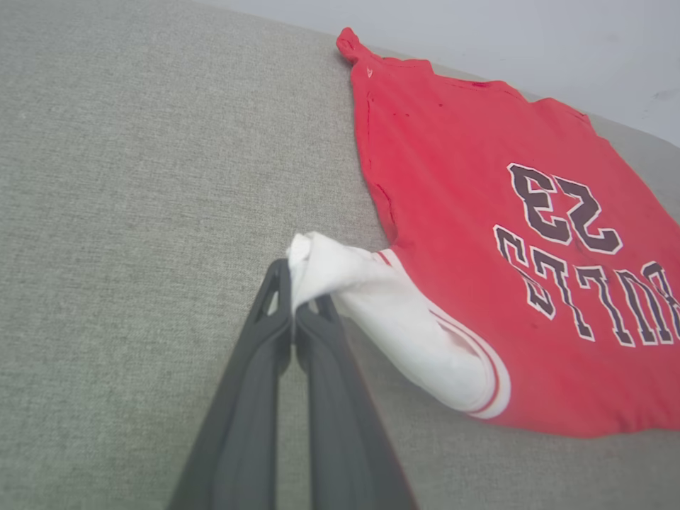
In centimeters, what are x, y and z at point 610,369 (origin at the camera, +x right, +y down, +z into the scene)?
(17.0, 7.2, 23.2)

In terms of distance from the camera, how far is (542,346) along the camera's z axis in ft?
0.722

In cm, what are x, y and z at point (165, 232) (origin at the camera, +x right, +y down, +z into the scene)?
(-9.5, -1.2, 17.9)

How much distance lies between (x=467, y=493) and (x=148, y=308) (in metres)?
0.180

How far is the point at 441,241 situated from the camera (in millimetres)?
237

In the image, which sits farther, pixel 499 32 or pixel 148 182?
pixel 499 32

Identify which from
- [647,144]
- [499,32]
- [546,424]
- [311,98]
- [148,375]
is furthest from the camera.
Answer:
[499,32]

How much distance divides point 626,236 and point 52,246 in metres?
0.421

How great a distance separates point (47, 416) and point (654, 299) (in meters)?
0.391

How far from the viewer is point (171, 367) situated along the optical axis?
0.153 m

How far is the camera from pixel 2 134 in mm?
177

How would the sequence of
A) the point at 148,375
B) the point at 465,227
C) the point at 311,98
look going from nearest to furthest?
the point at 148,375, the point at 465,227, the point at 311,98

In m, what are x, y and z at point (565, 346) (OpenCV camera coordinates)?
(0.138, 0.056, 0.225)

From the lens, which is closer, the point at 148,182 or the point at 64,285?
the point at 64,285

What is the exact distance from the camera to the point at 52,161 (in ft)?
0.584

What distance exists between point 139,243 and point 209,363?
73 millimetres

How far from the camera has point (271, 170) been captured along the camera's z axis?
22.5cm

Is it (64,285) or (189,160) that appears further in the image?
(189,160)

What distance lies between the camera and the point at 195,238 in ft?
0.601

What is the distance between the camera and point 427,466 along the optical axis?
0.175 meters

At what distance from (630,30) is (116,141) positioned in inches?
31.90

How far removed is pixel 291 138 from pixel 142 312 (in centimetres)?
15.6

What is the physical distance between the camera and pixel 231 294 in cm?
17.6
